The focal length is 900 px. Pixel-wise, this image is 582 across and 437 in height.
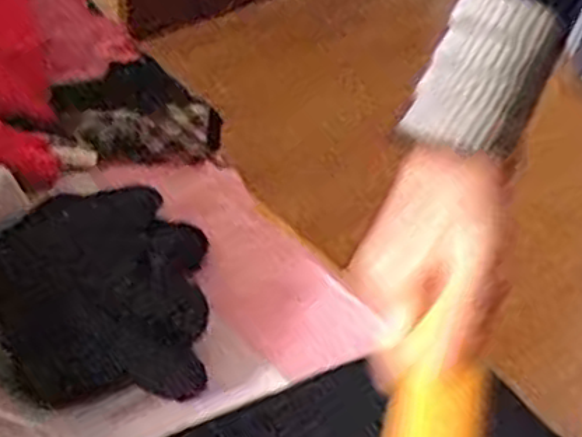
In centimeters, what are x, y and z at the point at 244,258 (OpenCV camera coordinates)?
(-3.9, 3.3, 73.6)

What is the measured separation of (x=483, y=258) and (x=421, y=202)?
39 mm

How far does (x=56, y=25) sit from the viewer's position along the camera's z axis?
96.3cm

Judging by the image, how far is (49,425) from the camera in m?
0.57

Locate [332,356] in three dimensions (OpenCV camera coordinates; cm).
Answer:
(3.0, 10.0, 65.5)

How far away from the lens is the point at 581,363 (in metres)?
1.30

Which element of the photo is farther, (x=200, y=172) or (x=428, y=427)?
(x=200, y=172)

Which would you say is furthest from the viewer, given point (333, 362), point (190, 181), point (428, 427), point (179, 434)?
point (190, 181)

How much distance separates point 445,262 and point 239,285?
320mm

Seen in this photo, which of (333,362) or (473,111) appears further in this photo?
(333,362)

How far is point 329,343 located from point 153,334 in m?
0.13

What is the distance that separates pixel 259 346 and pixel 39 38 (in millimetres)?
478

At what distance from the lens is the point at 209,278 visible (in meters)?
0.71

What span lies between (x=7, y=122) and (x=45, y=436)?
1.018ft

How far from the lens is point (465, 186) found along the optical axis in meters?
0.41

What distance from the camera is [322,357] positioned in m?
0.65

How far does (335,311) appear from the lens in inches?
27.04

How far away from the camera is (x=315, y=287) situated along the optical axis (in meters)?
0.72

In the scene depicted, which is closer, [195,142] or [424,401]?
[424,401]

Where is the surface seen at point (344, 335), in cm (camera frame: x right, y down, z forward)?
(4.0, 8.7, 67.1)

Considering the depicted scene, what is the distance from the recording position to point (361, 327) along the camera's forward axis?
67.5 centimetres

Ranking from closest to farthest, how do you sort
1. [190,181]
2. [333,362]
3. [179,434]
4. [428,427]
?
1. [428,427]
2. [179,434]
3. [333,362]
4. [190,181]

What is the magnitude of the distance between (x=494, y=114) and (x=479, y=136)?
0.040 feet
